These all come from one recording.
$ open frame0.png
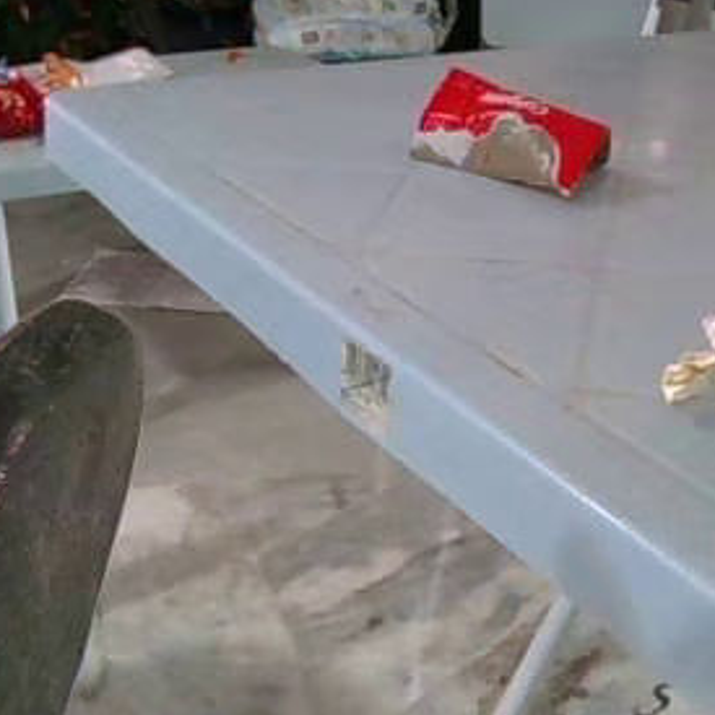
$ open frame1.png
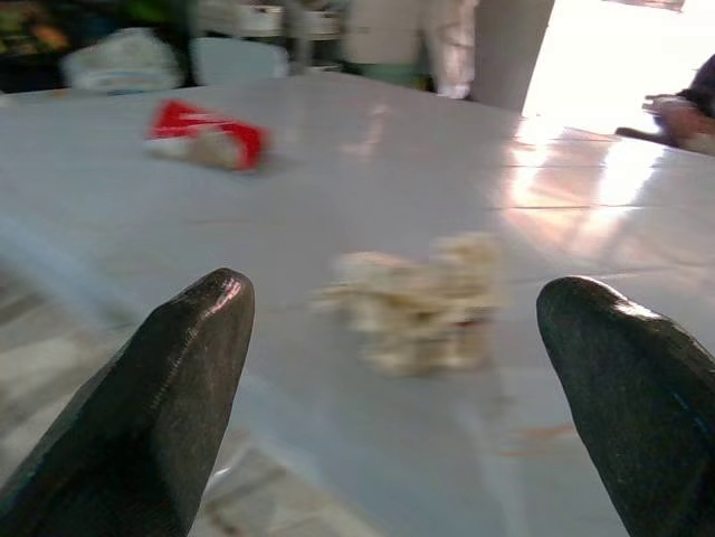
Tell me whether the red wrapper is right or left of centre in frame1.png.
left
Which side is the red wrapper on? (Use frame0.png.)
right
